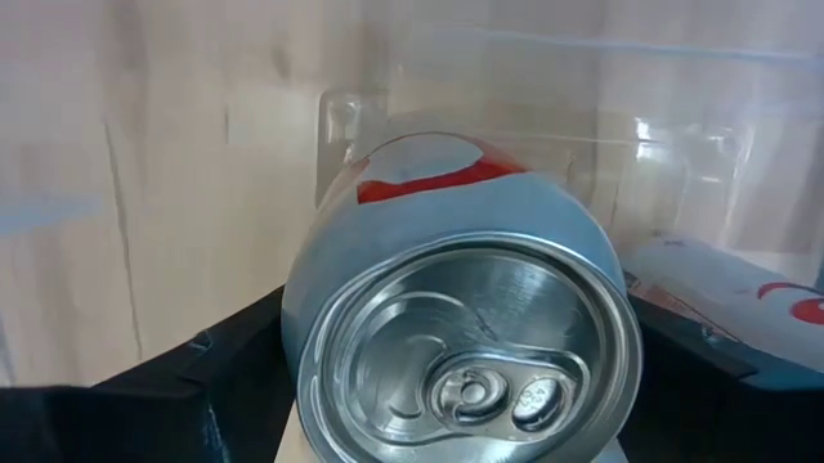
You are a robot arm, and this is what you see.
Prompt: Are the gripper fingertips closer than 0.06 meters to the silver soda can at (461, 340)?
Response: Yes

